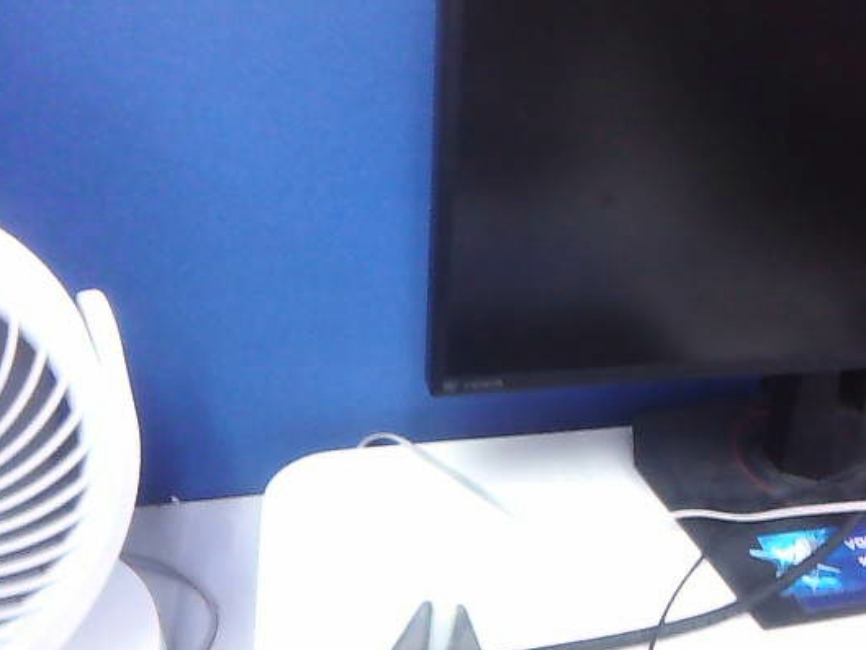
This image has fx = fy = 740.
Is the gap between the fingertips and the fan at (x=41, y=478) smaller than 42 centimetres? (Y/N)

Y

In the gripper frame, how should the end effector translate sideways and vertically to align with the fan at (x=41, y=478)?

left by 17.3 centimetres; down by 11.4 centimetres

